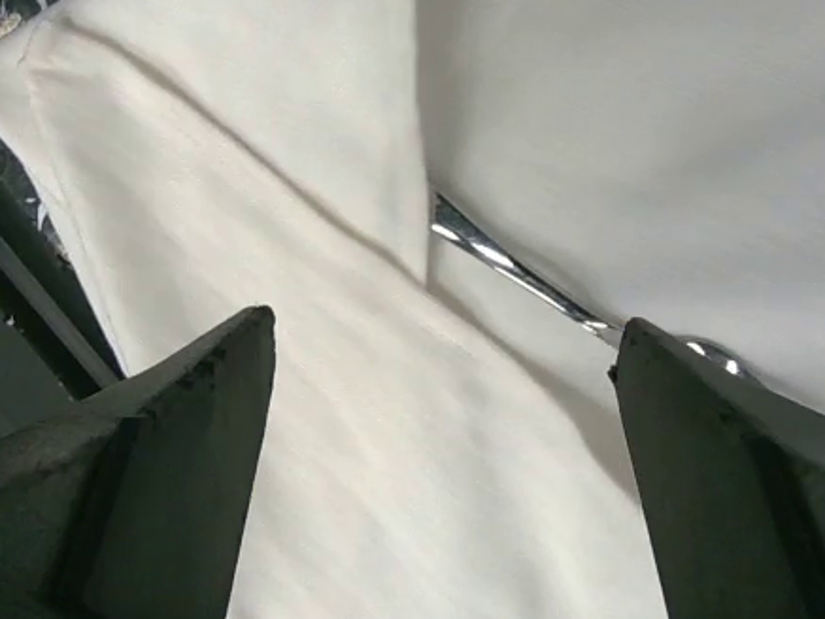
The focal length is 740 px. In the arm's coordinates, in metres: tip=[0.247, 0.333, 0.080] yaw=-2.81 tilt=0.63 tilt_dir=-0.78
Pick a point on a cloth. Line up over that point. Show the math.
Cloth: at (699, 31)
Spot straight below the gripper: (512, 230)
Gap right in the picture ≈ 0.046 m
Gap up in the picture ≈ 0.056 m
Picture right, in the arm's axes = (cos(yaw), sin(yaw)) = (cos(-2.81), sin(-2.81)) = (-0.946, -0.326)
Picture up, in the arm's axes = (-sin(yaw), cos(yaw)) = (0.326, -0.946)
Move = gap right × picture right + gap up × picture up = 0.046 × (-0.946, -0.326) + 0.056 × (0.326, -0.946) = (-0.025, -0.068) m
Goal = tip + move = (0.247, 0.333) + (-0.025, -0.068) = (0.222, 0.265) m
Length of the move = √((-0.025)² + (-0.068)²) = 0.072 m
Lined up before the move (within 0.02 m)? 0.072 ≥ 0.02, so no
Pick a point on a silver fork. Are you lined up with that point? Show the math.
Silver fork: at (452, 225)
Spot straight below the gripper: (512, 230)
Gap right in the picture ≈ -0.018 m
Gap up in the picture ≈ 0.000 m
Picture right, in the arm's axes = (cos(yaw), sin(yaw)) = (cos(-2.81), sin(-2.81)) = (-0.946, -0.326)
Picture up, in the arm's axes = (-sin(yaw), cos(yaw)) = (0.326, -0.946)
Move = gap right × picture right + gap up × picture up = -0.018 × (-0.946, -0.326) + 0.000 × (0.326, -0.946) = (0.017, 0.006) m
Goal = tip + move = (0.247, 0.333) + (0.017, 0.006) = (0.264, 0.339) m
Length of the move = √(0.017² + 0.006²) = 0.018 m
Lined up (within 0.02 m)? 0.018 < 0.02, so yes
